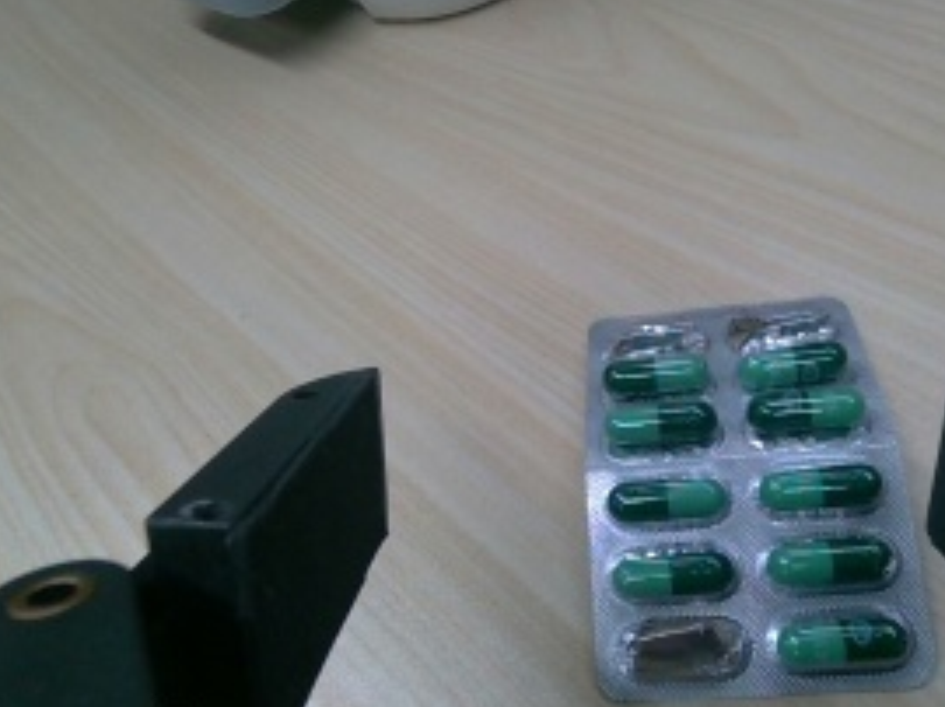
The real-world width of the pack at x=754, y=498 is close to 5.7 cm.
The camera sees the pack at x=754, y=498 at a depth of 13.7 cm.
